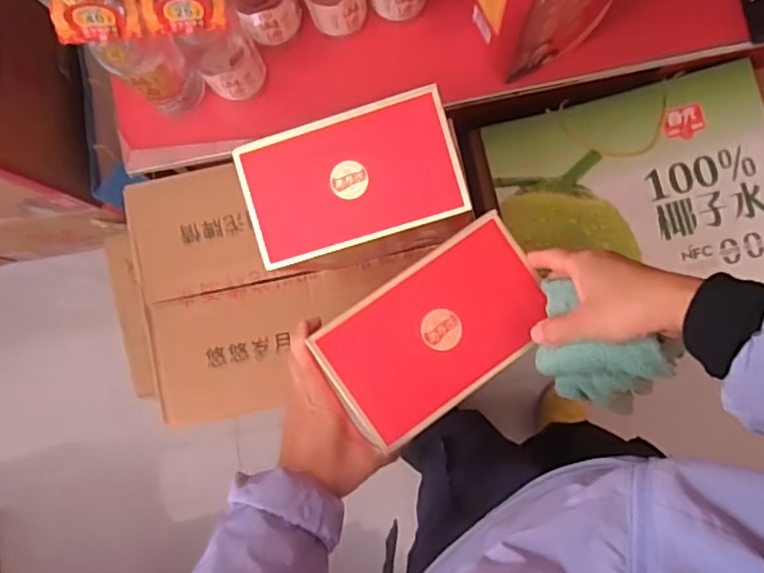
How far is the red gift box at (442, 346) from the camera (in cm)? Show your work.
Edge pixels: (339, 398), (529, 266)
Real size ≈ 18.4 cm
Apparent size = √((529 - 339)² + (398 - 266)²) = 231 px
Focal length ≈ 620 px
Distance from the camera = focal length · real size / apparent size = 620 · 18.4 / 231 = 49.4 cm
